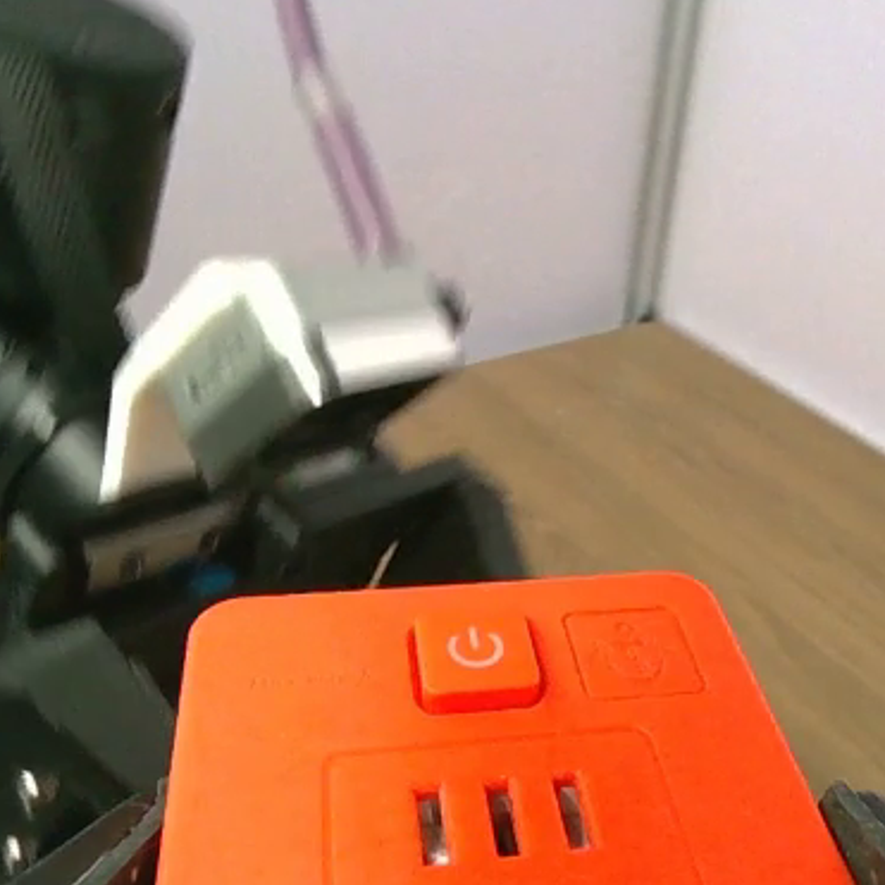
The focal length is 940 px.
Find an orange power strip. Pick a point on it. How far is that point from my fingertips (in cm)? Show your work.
Where the fingertips would meet: at (511, 847), depth ≈ 9.6 cm
Orange power strip: at (499, 843), depth ≈ 7.9 cm
Forward = object depth - fingertip depth = 7.9 - 9.6 = -1.7 cm
Right of the fingertips ≈ -0.1 cm
Down from the fingertips ≈ -0.6 cm
Straight-line distance = √(forward² + right² + down²) = √((-1.7)² + (-0.1)² + (-0.6)²) = 1.8 cm
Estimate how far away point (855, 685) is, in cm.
52.0
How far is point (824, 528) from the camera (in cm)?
64.1
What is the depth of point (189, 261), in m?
0.686
